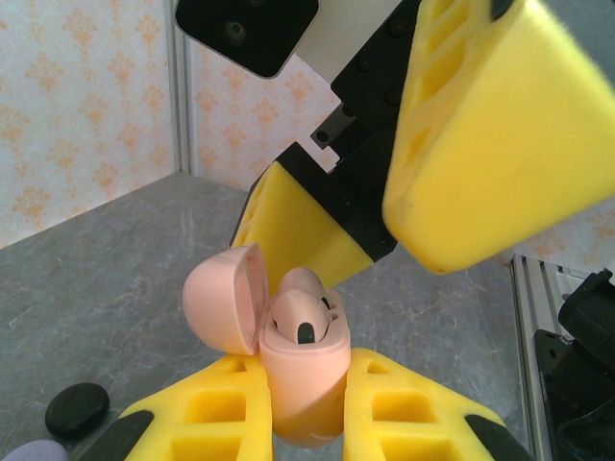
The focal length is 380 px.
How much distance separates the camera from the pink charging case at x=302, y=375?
It's roughly 7 cm from the lens.

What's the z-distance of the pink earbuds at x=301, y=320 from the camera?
The pink earbuds at x=301, y=320 sits about 8 cm away.

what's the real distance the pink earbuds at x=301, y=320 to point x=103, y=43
It's about 73 cm.

